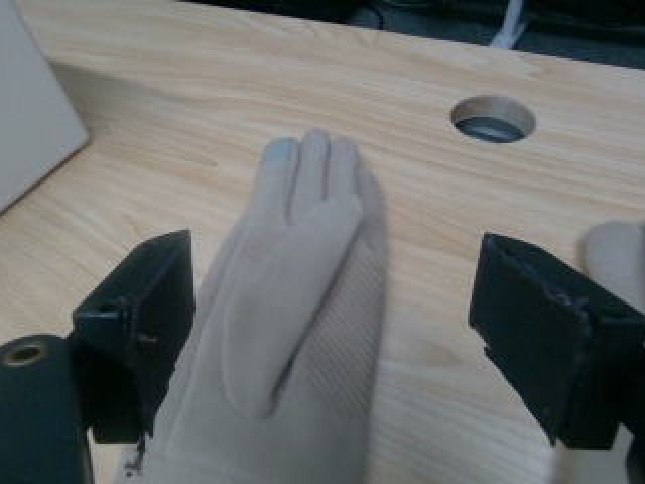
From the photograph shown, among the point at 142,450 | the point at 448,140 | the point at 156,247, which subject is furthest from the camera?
the point at 448,140

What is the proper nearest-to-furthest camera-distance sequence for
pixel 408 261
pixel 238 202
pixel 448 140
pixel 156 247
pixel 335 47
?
pixel 156 247 → pixel 408 261 → pixel 238 202 → pixel 448 140 → pixel 335 47

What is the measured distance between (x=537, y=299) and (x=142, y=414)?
7.1 centimetres

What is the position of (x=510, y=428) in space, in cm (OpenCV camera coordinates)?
(6.9, 6.9, 16.7)

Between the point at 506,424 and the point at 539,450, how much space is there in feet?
0.04

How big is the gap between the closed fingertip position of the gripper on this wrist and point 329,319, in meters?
0.08

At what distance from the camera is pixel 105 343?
0.07 m

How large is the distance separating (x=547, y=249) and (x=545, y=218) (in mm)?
19

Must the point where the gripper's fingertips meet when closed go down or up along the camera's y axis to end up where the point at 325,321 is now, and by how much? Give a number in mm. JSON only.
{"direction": "down", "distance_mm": 27}

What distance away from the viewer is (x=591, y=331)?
0.07m

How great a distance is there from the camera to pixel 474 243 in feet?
0.73

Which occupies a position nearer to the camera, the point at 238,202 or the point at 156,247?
the point at 156,247

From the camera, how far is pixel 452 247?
22.0 cm

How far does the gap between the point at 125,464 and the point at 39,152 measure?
0.20 meters

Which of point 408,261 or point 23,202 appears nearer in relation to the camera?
point 408,261

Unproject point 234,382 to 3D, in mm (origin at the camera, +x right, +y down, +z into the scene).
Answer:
(-36, 58, 179)

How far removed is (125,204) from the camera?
0.25 metres

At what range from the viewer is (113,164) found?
27.3cm

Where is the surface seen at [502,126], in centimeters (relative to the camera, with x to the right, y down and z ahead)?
(11.3, -7.3, 28.4)

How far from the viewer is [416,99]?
29.9 cm

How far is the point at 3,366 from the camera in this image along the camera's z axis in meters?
0.06

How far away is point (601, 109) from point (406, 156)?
0.13 metres

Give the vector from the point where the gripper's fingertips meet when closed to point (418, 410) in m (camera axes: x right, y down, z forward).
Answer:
(0.036, 0.058, 0.059)

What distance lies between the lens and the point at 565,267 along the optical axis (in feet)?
0.28

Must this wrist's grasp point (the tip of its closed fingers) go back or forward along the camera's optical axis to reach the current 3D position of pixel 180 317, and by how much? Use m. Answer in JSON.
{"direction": "back", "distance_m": 0.025}
